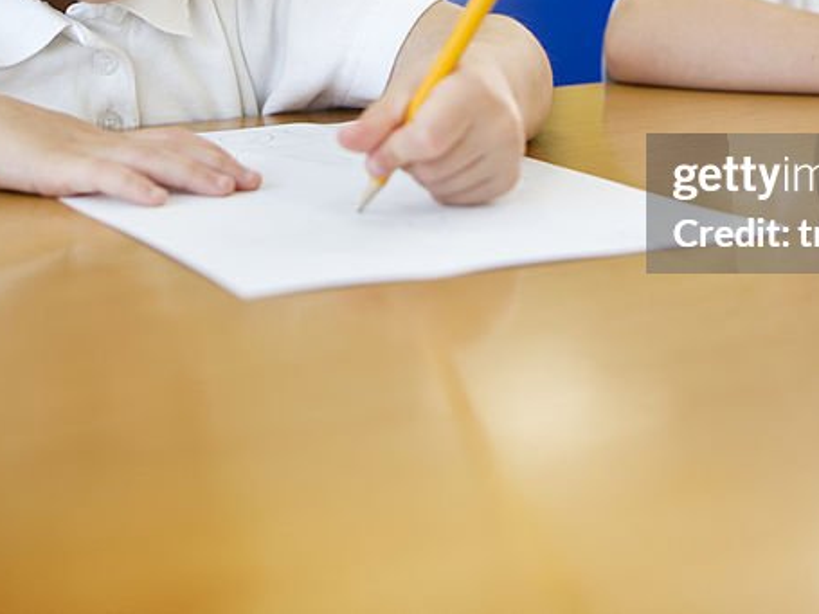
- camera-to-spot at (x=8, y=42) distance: 1.66 m
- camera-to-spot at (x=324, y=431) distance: 1.28 m
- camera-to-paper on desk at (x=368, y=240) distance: 1.43 m
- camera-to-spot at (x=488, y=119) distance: 1.48 m
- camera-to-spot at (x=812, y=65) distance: 1.78 m
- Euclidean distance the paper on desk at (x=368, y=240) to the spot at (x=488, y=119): 0.10 m
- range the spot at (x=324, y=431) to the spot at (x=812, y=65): 0.61 m
